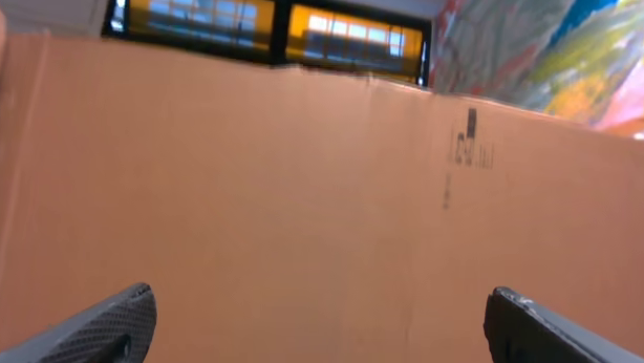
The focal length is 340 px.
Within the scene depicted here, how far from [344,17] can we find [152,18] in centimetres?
81.8

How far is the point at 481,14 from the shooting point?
2370 millimetres

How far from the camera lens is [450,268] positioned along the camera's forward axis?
2.287 feet

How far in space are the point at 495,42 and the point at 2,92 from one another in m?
2.428

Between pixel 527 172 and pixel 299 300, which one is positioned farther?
pixel 527 172

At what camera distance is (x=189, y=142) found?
64.0 centimetres

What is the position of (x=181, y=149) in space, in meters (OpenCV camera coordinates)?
(-0.264, -0.060, 0.638)

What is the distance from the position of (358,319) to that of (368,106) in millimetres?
422

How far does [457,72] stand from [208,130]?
2.280m

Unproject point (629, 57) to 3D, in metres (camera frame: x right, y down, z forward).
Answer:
(1.272, -0.514, 1.396)

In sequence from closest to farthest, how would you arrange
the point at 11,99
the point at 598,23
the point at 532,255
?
the point at 11,99 < the point at 532,255 < the point at 598,23

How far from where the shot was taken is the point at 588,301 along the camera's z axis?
74.0cm

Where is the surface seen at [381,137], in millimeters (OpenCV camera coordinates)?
(119, -88, 687)

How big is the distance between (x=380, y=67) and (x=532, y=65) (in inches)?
37.05

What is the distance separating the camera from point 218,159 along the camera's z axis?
0.645m

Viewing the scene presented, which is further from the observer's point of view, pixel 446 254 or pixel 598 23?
pixel 598 23

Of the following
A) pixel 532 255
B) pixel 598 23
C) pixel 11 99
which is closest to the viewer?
pixel 11 99

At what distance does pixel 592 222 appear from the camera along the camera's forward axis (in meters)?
0.754

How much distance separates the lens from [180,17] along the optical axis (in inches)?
55.50

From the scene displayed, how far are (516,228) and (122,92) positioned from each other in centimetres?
83.6

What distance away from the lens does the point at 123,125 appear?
0.628 m

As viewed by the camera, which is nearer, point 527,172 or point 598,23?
point 527,172

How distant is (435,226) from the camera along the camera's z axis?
696 millimetres
